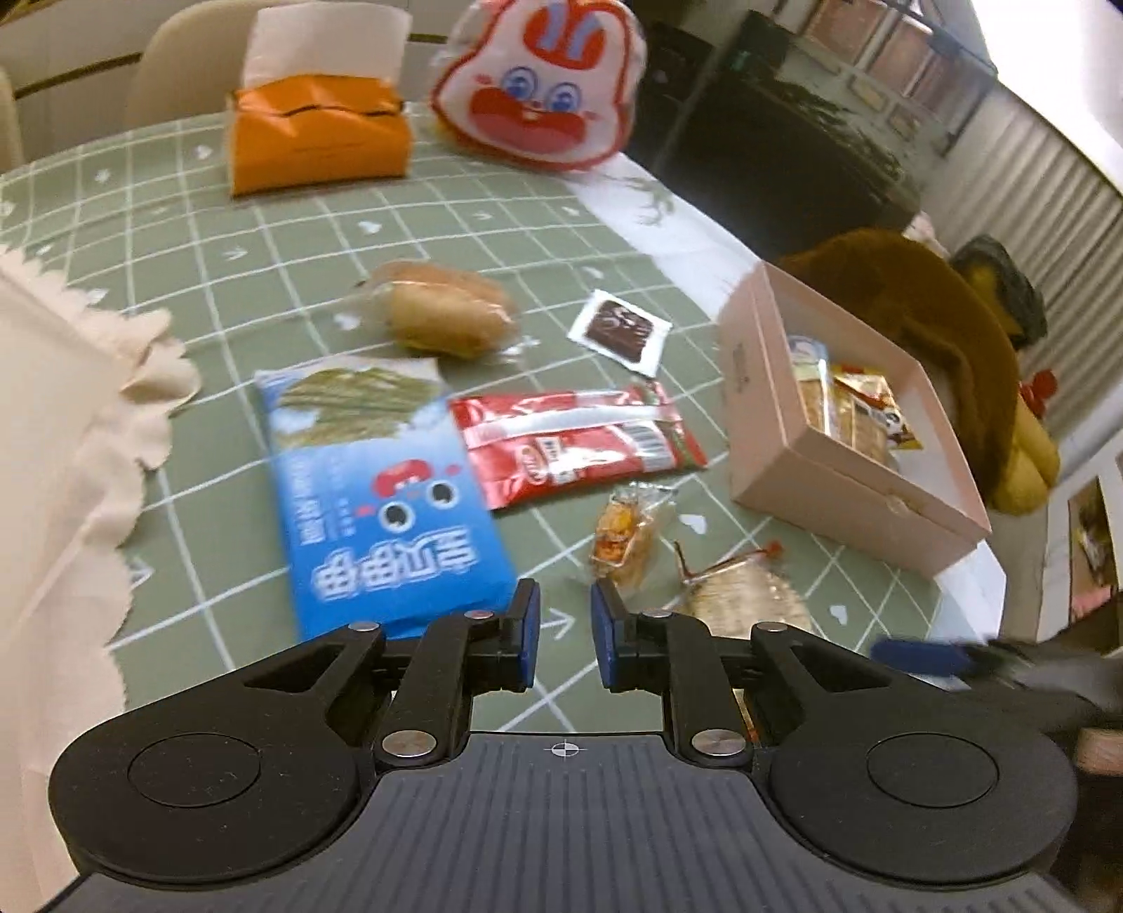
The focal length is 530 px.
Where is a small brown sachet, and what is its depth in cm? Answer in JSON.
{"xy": [621, 331], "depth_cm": 35.6}
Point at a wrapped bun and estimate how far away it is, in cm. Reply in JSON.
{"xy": [446, 317], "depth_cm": 25.5}
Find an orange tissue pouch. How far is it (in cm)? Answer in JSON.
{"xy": [316, 134], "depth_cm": 30.9}
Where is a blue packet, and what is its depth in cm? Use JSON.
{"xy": [379, 492], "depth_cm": 20.5}
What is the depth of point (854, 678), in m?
0.074
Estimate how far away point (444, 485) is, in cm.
22.0
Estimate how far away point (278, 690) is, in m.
0.072
